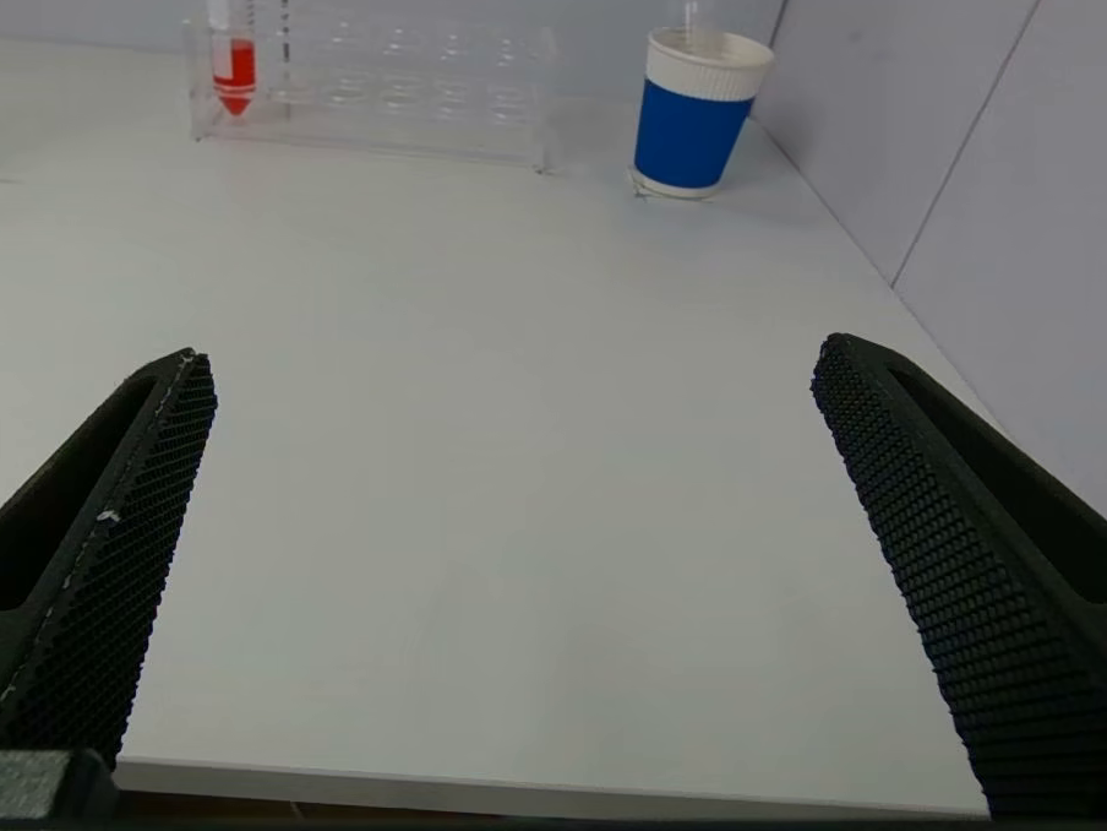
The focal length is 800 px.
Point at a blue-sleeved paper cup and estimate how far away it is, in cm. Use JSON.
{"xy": [699, 91], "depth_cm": 47.6}
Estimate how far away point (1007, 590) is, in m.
0.081
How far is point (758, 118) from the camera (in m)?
0.671
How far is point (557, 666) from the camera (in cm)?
24.7
